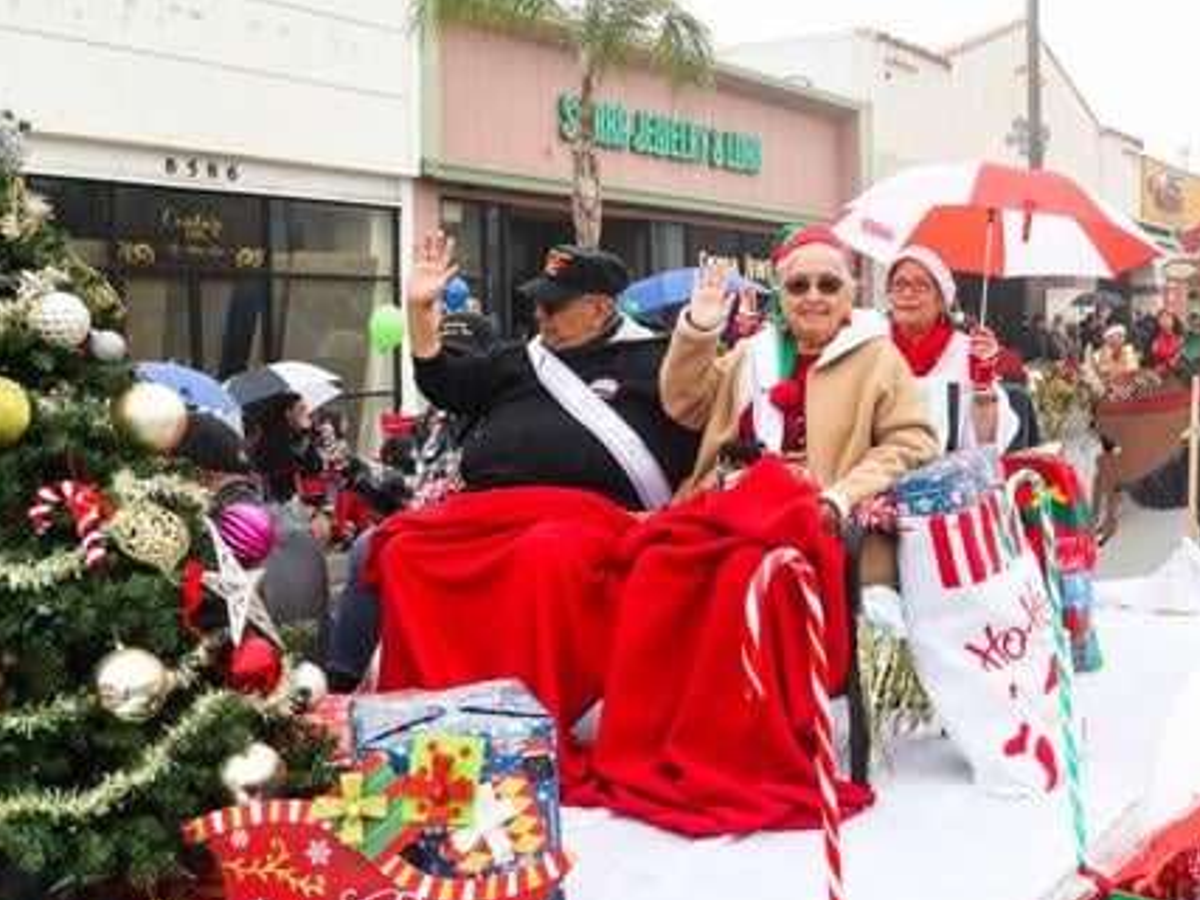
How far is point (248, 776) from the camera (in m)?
2.617
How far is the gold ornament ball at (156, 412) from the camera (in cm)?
278.5
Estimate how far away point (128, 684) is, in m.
2.477
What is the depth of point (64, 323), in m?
2.639
